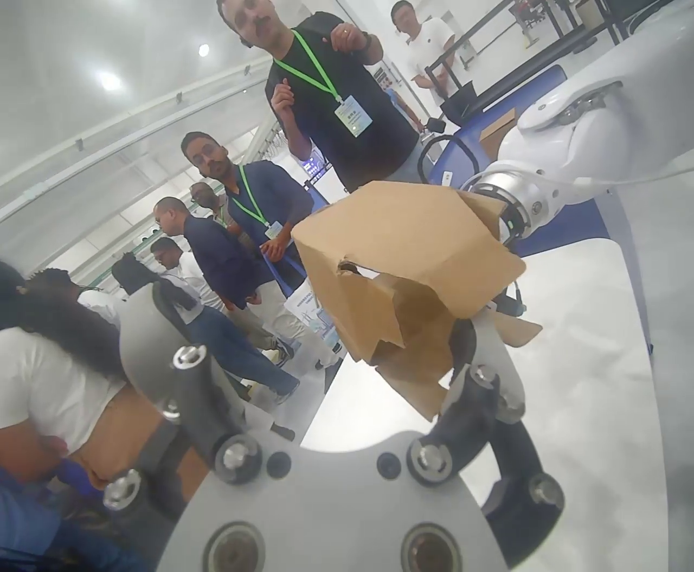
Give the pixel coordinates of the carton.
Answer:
(411, 244)

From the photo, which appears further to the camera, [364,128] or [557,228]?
[364,128]

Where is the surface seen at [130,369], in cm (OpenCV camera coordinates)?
(-6.6, 2.7, 8.0)

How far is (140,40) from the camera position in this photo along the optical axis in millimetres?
3110

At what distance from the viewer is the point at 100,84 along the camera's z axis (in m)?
3.078

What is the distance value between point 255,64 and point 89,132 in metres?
3.381

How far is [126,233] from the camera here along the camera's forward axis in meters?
3.696

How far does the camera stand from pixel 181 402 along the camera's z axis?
0.070 metres

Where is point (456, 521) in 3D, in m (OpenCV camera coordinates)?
(0.024, 0.047, 0.048)

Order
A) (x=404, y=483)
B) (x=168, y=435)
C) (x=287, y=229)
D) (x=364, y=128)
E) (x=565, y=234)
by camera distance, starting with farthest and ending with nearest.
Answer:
1. (x=287, y=229)
2. (x=364, y=128)
3. (x=565, y=234)
4. (x=168, y=435)
5. (x=404, y=483)

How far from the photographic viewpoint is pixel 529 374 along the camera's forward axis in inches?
14.17

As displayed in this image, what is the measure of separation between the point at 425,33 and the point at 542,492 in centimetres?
277.0

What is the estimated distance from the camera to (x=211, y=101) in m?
4.480

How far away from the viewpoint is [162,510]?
0.198ft

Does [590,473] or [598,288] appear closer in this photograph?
[590,473]

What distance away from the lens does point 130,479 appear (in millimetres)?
63

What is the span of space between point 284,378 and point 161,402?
6.931 ft

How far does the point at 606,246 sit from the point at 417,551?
571mm
